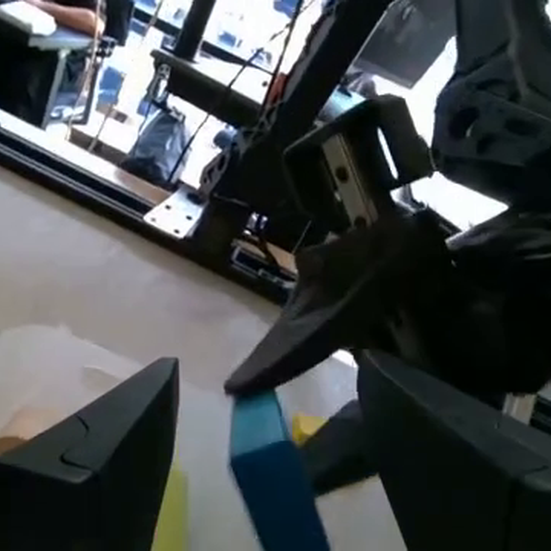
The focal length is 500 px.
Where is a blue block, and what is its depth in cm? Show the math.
Location: (271, 469)
Edges: (239, 488), (304, 467)
Size in the image = √((304 − 239)² + (488 − 467)²) = 68 px
Actual size ≈ 1.5 cm
Distance = focal length × actual size ÷ size in the image = 500 × 1.5 ÷ 68 = 11.0 cm
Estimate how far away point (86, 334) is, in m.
0.41
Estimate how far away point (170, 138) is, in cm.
292.7
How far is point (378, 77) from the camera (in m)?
1.09
